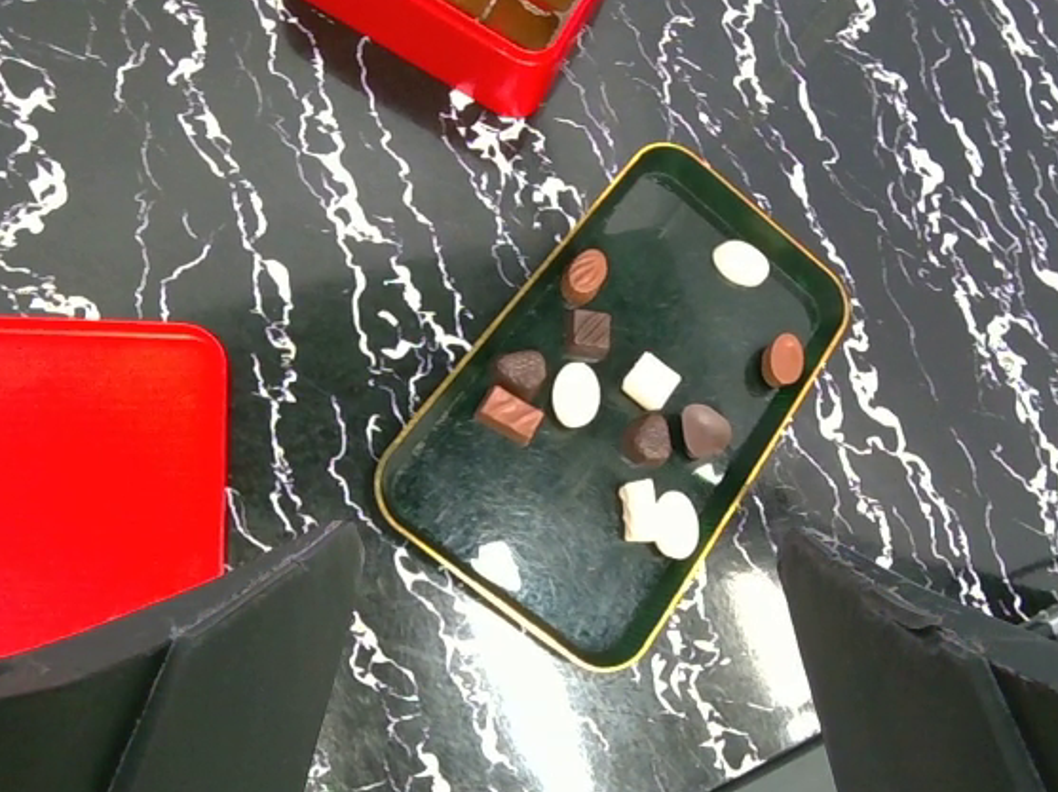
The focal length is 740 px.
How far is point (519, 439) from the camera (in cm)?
43.4
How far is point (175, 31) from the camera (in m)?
0.434
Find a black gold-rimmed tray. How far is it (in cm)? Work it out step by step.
Pixel: (523, 546)
Edge pixels: (503, 308), (738, 498)
Apparent size = √((738 − 503)² + (498 − 308)²) = 302 px
True size ≈ 18.3 cm
Distance = focal length × true size ÷ apparent size = 740 × 18.3 ÷ 302 = 44.8 cm
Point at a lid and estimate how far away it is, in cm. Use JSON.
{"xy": [84, 471], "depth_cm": 37.3}
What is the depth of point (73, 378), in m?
0.380
